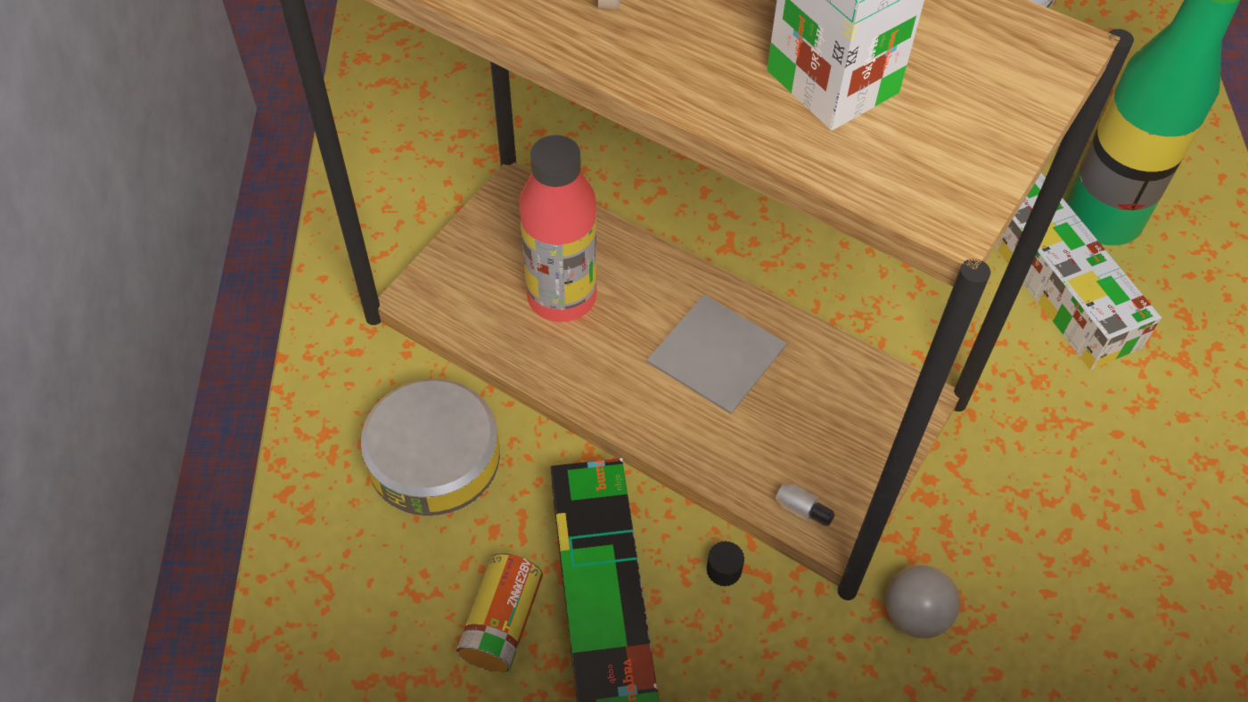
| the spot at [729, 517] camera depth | 80.3 cm |
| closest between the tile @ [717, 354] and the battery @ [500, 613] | the battery |
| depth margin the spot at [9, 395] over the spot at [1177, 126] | 32.3 cm |
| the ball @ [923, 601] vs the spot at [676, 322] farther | the spot at [676, 322] |
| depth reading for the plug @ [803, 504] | 78.3 cm |
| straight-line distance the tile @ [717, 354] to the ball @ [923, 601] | 21.5 cm |
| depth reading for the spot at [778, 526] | 79.2 cm |
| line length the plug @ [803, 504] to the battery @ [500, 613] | 19.4 cm |
